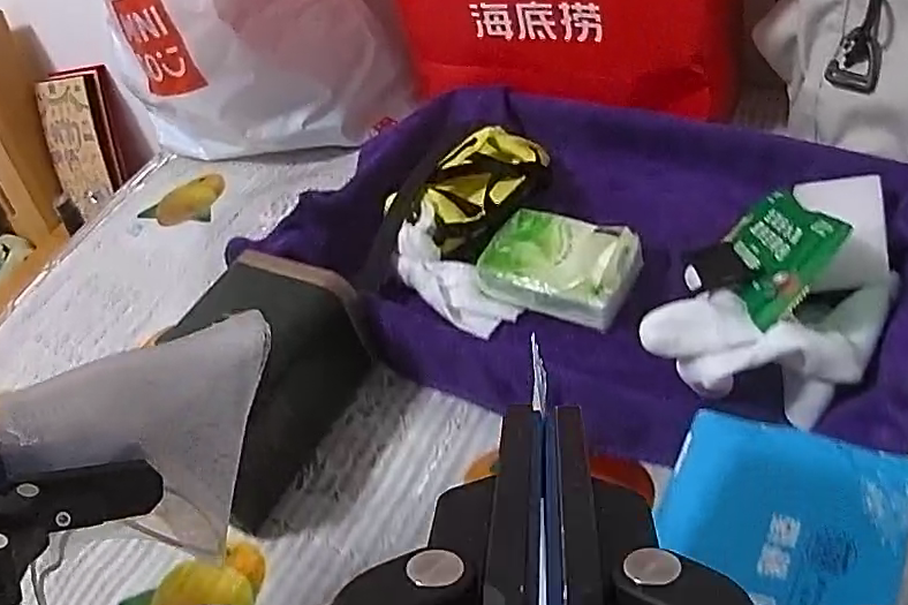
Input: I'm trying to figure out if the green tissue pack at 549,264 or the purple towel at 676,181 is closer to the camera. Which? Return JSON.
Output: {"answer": "green tissue pack"}
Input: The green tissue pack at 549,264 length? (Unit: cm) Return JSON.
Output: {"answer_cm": 7.9}
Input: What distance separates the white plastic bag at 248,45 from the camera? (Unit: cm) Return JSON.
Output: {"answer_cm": 45.0}
